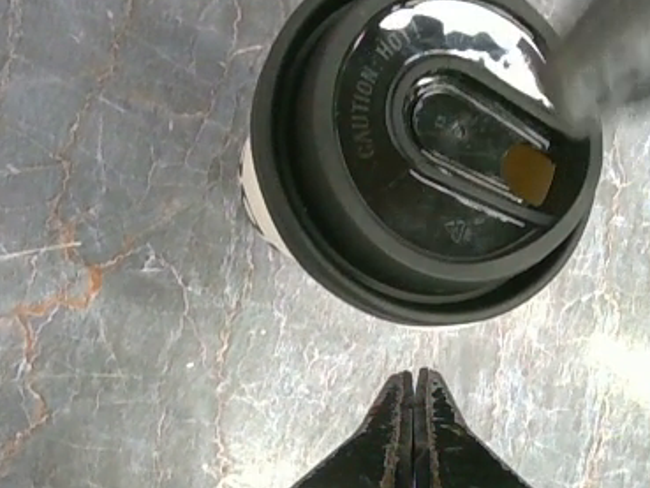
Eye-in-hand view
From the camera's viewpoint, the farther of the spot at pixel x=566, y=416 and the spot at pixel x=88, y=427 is the spot at pixel x=566, y=416.
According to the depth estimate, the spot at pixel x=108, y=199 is 255 millimeters from the camera.
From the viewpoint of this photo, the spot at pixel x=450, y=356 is 292 millimeters away.
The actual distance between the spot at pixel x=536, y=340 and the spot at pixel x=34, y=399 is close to 203 millimeters.
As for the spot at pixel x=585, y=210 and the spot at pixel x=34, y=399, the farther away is the spot at pixel x=34, y=399.
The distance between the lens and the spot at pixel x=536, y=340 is 304 millimeters.
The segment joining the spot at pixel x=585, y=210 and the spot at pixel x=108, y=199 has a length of 166 millimeters.
